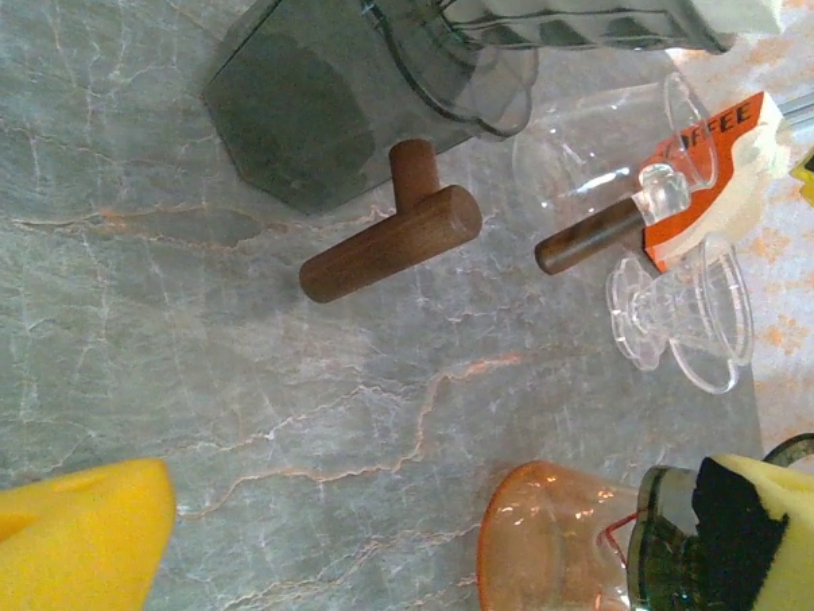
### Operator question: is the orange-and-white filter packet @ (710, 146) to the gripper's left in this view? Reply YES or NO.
NO.

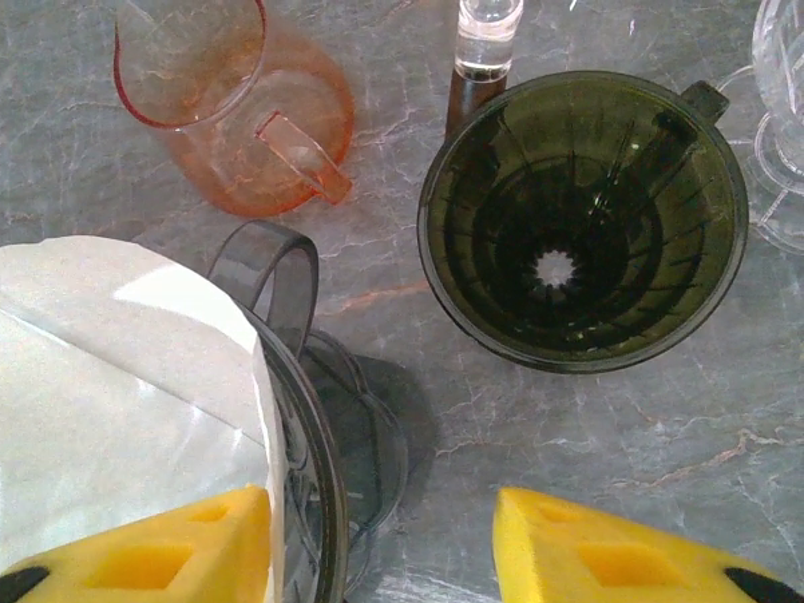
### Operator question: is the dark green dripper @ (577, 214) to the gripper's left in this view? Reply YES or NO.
NO.

